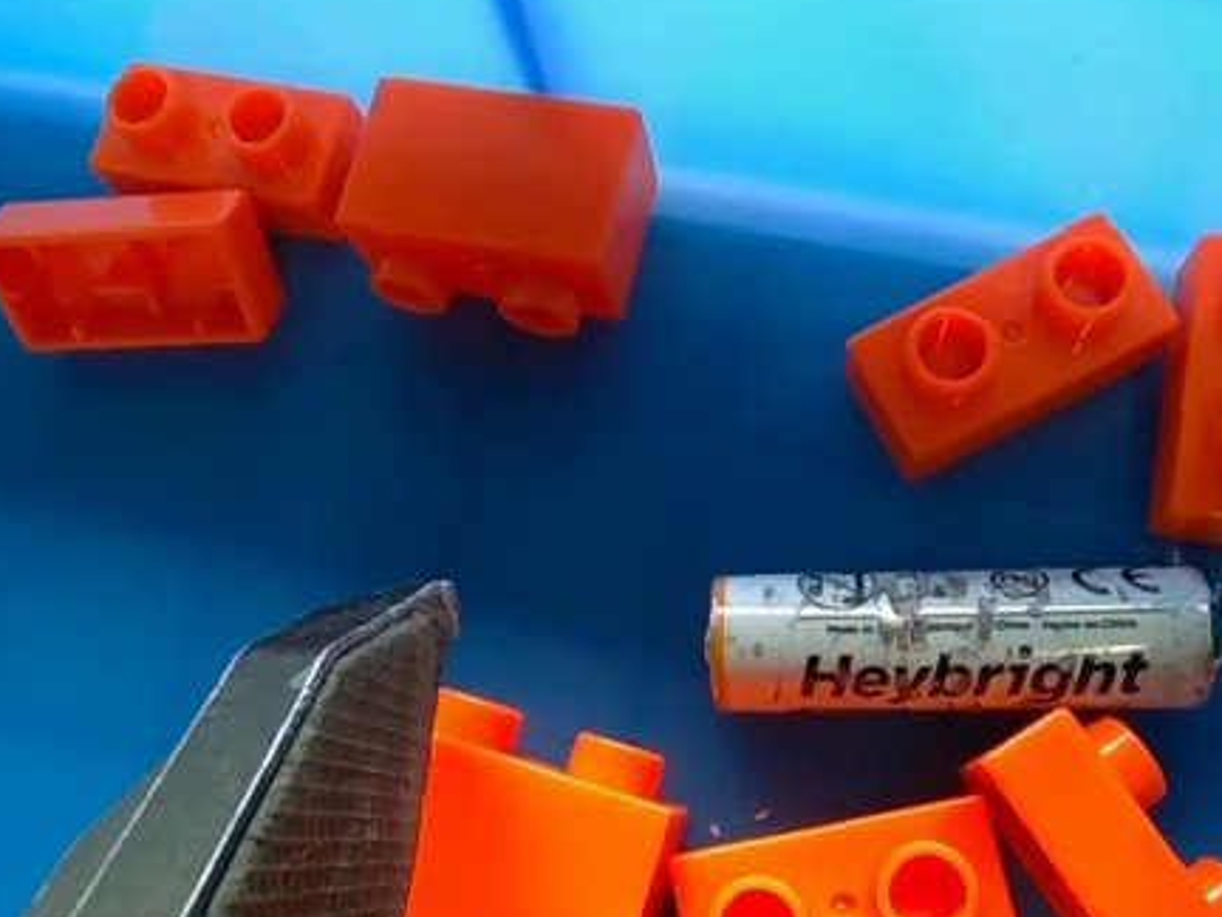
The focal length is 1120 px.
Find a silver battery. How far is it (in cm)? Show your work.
Location: (966, 638)
Edges: (705, 641), (1214, 637)
Apparent span = √((1214 − 705)² + (641 − 637)²) = 509 px
Physical span ≈ 5.2 cm
Depth = focal length × physical span ÷ apparent span = 1120 × 5.2 ÷ 509 = 11.4 cm
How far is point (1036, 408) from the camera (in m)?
0.128
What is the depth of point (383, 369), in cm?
14.2
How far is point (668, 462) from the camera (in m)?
0.136
